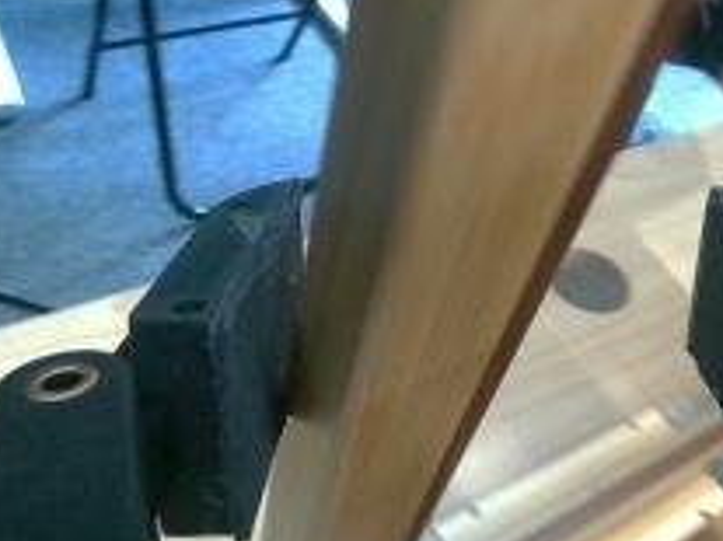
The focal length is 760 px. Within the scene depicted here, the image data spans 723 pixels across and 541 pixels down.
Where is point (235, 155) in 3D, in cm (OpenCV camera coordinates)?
(-21.8, -20.5, 135.2)

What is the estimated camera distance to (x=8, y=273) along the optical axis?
44.12 inches

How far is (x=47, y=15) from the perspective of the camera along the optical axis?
1.575 meters

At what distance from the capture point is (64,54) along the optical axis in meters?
1.491

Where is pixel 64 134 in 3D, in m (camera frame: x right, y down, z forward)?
(-0.504, -0.236, 1.334)

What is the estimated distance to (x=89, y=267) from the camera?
3.764 ft

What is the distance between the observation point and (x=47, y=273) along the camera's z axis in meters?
1.129

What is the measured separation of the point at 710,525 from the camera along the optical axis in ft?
0.796

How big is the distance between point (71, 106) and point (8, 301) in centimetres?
45.2

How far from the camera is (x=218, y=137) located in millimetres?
1375

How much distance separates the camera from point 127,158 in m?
1.313
